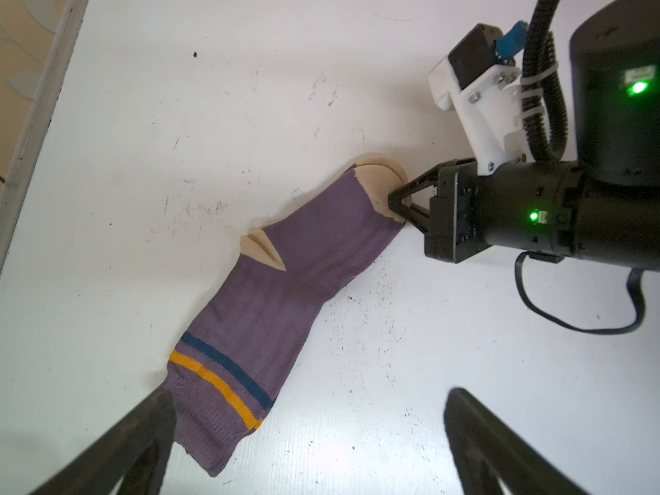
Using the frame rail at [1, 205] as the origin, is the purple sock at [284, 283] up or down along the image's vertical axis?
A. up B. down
B. down
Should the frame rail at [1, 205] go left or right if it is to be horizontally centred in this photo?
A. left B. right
B. right
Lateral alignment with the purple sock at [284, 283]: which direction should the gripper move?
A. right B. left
B. left
